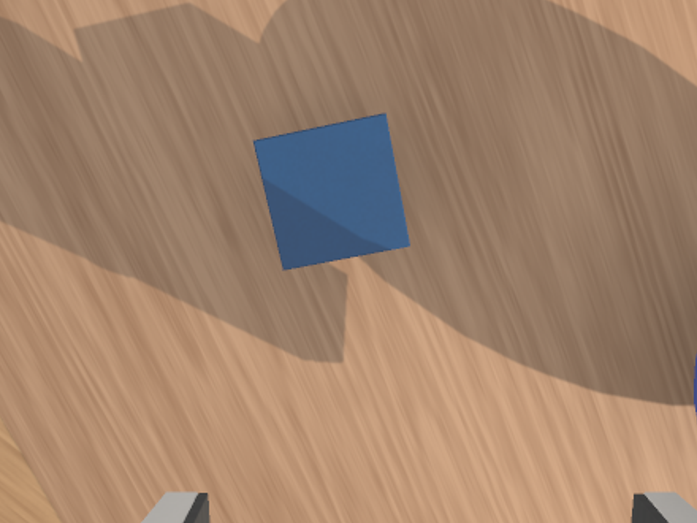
The camera is separated from the block seen at (333, 192) by 4 in.
In this image, the depth of pixel (588, 412) is roughly 5 in.
Weighing pixel (86, 517) against pixel (203, 130) for camera distance, the nearer is pixel (203, 130).
The distance between the lens and pixel (311, 65) is 5 in.
